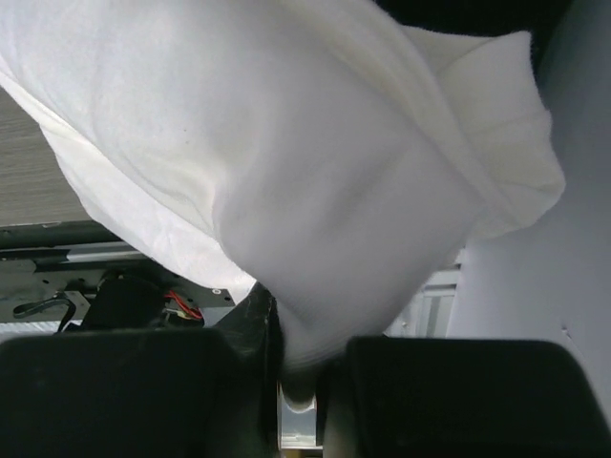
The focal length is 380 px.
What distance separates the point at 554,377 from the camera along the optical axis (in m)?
0.032

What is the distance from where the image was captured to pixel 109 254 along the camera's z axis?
0.355 m

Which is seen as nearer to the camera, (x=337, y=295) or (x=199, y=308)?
(x=337, y=295)

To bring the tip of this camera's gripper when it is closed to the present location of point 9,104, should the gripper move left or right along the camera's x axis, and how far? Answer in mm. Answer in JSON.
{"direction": "left", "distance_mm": 200}

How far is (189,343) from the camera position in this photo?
0.038 metres

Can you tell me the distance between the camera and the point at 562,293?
0.599ft

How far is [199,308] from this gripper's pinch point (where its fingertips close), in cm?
29.3

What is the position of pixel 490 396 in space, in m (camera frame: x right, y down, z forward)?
(0.015, 0.014, 0.031)

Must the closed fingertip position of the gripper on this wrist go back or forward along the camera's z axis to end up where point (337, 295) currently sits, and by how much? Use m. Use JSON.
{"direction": "back", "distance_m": 0.059}

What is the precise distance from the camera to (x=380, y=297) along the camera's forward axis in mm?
88

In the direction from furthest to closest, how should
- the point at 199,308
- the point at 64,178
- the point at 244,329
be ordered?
the point at 199,308 > the point at 64,178 > the point at 244,329

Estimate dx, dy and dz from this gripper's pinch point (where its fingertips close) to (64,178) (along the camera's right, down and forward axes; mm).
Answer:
(-192, -58, 148)

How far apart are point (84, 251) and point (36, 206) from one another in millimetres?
61

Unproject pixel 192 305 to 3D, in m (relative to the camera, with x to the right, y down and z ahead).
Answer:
(-0.124, 0.084, 0.404)

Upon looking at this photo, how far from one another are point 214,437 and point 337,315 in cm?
4.9

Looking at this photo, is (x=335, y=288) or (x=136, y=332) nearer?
(x=136, y=332)

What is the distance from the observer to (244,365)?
51mm

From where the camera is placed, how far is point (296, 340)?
0.092m

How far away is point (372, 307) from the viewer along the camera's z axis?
88mm

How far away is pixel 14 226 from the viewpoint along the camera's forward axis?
34.1 cm

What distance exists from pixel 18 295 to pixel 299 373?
0.449 m

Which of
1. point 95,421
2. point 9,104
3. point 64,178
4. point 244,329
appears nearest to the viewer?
point 95,421

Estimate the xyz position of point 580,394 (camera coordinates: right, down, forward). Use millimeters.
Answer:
(23, 14, 31)

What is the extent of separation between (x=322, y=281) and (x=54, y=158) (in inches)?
11.15

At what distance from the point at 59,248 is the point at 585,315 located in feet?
1.378

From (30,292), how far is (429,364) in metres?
0.489
